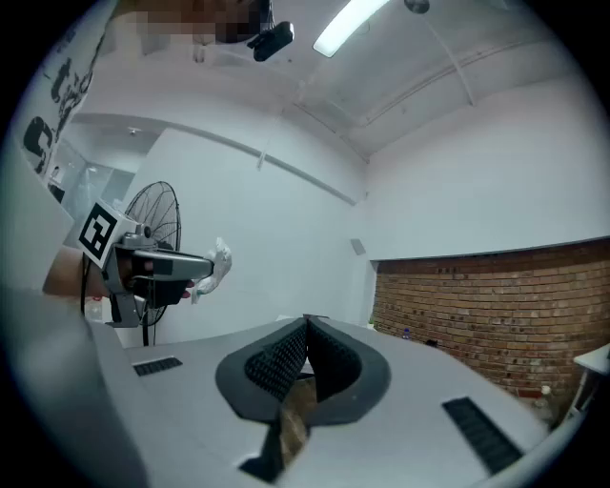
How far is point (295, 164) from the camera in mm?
1586

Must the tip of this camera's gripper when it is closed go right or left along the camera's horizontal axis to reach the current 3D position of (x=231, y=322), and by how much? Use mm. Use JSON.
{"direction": "left", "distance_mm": 673}

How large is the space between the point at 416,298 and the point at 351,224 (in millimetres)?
1271

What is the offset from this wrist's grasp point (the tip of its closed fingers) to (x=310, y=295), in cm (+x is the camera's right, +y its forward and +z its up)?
(5.4, 144.3, -52.7)

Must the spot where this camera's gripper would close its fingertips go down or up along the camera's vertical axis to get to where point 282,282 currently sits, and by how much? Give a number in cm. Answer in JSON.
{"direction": "down", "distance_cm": 33.8}

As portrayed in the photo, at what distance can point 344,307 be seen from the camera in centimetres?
176.9

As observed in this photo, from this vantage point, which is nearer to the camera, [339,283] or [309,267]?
[309,267]

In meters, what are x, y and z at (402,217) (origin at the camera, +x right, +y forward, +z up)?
(1.191, 1.565, 0.323)

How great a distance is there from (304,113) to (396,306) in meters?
2.993

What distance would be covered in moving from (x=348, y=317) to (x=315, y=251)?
1031mm

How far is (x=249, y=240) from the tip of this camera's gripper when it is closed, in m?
1.317

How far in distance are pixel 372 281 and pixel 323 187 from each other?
1.437 m

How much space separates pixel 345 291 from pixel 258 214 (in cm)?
141.1

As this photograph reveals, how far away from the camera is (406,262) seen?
1555 mm

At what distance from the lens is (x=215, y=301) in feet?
3.599

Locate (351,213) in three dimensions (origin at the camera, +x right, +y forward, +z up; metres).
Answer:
(0.661, 2.027, 0.439)

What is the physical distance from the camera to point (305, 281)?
5.062 feet

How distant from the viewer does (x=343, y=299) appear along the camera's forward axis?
1.771 m

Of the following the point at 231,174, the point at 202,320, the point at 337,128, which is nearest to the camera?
the point at 202,320

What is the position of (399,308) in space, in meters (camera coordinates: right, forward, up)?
(1.122, 1.460, -0.771)

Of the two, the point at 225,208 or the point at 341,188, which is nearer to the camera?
the point at 225,208

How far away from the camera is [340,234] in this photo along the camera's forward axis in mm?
1872

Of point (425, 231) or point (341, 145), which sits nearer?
point (425, 231)

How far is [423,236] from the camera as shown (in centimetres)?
129.7

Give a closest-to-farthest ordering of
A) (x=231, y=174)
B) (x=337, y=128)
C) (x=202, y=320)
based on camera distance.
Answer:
(x=202, y=320) → (x=231, y=174) → (x=337, y=128)

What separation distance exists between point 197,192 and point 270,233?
0.812m

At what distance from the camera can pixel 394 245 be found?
1593 mm
